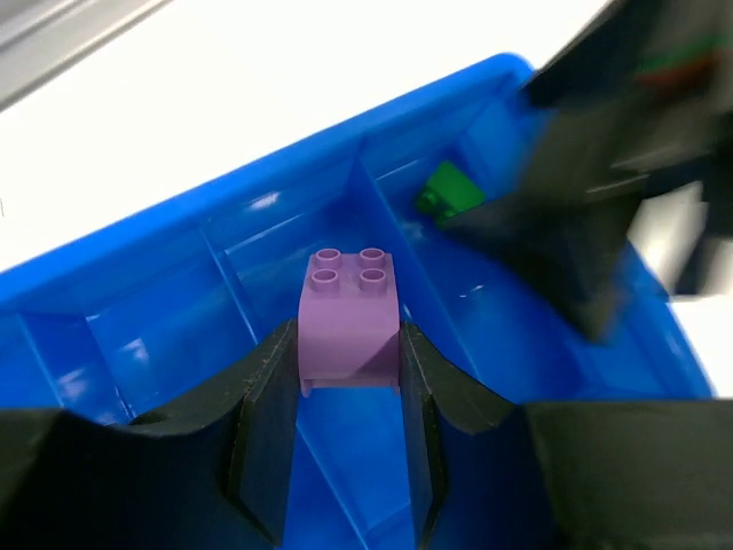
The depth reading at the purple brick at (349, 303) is 14.2 centimetres.
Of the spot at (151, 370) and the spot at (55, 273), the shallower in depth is the spot at (55, 273).
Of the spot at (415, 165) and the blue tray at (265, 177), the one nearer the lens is the blue tray at (265, 177).
